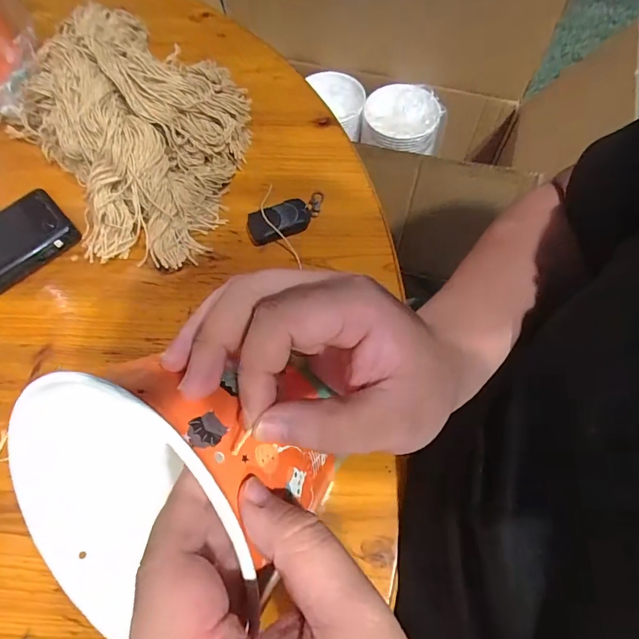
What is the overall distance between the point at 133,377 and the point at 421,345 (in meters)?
0.280

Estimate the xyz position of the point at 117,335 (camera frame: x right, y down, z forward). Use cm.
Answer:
(-19.0, 1.5, 39.5)

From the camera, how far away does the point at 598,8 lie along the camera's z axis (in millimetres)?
1517

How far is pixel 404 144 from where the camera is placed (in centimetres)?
91.2

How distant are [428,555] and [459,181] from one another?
452 mm

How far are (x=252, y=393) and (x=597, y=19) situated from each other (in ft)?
6.578

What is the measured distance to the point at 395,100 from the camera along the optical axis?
93.7cm

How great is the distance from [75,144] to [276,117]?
217mm

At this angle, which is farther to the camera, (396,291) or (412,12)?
(412,12)

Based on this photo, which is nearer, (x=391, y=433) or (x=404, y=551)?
(x=391, y=433)

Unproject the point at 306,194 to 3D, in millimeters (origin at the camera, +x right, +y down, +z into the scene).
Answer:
(-14, -134, 450)

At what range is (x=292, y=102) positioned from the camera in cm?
50.0

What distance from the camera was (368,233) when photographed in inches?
17.05

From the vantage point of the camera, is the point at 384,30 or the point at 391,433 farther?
the point at 384,30

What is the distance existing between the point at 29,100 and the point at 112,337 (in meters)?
0.272

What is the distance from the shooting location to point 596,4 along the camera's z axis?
4.953 feet

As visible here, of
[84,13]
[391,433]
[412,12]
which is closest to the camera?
[391,433]

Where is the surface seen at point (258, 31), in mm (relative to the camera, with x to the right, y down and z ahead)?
(-154, -734, 1074)

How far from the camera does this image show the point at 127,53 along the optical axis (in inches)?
16.79

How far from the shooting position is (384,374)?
190 mm

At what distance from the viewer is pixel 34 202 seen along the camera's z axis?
432 millimetres

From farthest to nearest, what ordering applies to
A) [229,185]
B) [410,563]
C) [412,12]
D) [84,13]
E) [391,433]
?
[412,12], [84,13], [229,185], [410,563], [391,433]

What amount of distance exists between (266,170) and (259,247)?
98 millimetres
